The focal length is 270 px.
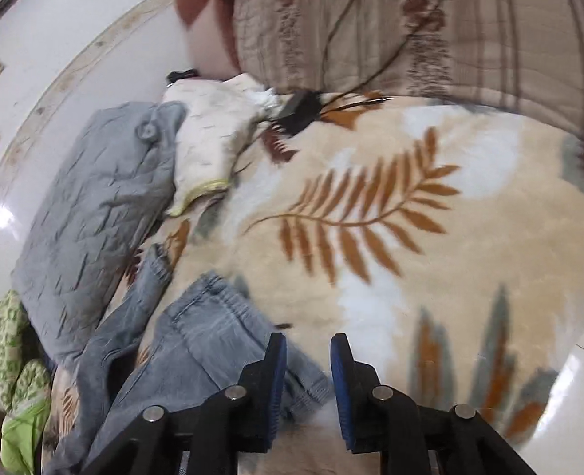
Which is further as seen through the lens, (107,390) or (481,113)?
(107,390)

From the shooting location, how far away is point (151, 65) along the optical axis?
715 mm

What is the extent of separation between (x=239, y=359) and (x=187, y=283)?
0.543 feet

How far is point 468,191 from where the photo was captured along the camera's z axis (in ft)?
0.53

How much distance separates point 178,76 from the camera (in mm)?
732

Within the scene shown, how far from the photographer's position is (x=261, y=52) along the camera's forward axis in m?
0.46

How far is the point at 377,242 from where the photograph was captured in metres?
0.18

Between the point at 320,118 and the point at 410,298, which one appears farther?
the point at 320,118

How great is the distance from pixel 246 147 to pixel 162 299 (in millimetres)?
269

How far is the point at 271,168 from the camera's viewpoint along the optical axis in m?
0.32

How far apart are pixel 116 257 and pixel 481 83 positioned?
0.61 m

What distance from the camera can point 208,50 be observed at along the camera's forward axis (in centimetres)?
65.0

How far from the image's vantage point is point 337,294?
17.9cm

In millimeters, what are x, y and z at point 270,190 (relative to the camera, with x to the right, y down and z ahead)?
(-24, -51, 293)

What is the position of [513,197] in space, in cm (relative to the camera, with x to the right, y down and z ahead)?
(14.9, -3.2, 13.8)

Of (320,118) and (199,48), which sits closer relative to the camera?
(320,118)

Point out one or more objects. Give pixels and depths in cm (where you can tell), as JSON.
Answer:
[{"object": "cable", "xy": [300, 111]}, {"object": "pants", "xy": [193, 346], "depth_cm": 20.0}, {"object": "striped cushion", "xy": [477, 22]}, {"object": "white pillow", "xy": [211, 133], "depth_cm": 39.8}]

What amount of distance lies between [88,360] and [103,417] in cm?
8.1
